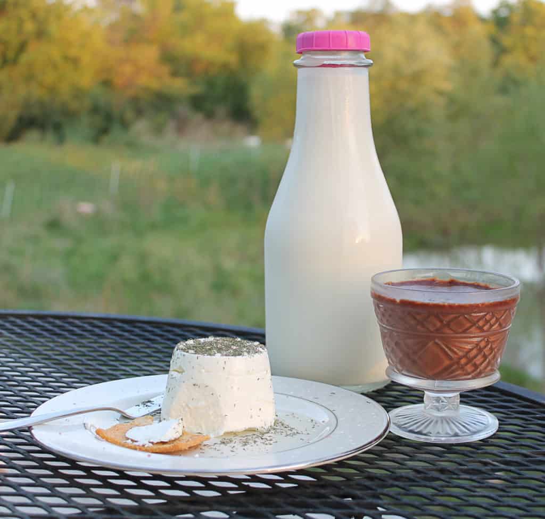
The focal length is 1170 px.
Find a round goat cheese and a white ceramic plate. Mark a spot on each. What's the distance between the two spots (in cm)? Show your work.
Round goat cheese: pixel (220, 386), depth ≈ 70.5 cm
White ceramic plate: pixel (247, 453), depth ≈ 65.6 cm
Gap in the image plane ≈ 3.7 cm
Depth gap = 70.5 − 65.6 = 4.9 cm
Straight-line distance = √(gap in the image plane² + depth gap²) = √(3.7² + 4.9²) = 6.1 cm
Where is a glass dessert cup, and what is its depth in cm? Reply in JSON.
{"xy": [443, 345], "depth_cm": 70.9}
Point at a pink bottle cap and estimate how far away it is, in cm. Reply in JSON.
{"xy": [333, 41], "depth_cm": 78.6}
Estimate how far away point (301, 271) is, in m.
0.797
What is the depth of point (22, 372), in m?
0.823
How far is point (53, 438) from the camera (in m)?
0.650
